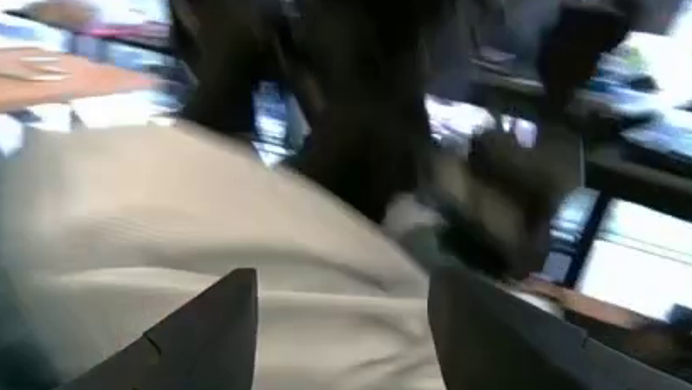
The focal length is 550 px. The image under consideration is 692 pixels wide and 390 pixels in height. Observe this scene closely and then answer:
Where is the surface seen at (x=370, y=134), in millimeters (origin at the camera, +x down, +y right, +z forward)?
(-20, 8, 185)

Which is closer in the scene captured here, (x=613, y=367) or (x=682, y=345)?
(x=613, y=367)

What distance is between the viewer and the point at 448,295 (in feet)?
0.309

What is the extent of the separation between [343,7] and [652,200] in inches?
41.35

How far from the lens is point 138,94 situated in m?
1.357

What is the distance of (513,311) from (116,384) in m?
0.056

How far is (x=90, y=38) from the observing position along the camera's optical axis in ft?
7.428

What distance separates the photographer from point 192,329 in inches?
2.89

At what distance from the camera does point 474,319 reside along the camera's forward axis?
0.278 ft

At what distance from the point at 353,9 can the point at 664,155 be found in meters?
1.055

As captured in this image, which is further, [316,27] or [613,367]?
[316,27]

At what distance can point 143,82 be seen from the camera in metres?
1.464

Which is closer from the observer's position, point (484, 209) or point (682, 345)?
point (484, 209)

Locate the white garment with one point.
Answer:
(192, 263)

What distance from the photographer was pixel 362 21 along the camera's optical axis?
18.5cm

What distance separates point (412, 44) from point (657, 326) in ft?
2.440

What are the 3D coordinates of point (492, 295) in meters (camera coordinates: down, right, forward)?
(0.016, 0.023, 0.090)

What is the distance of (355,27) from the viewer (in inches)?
7.31
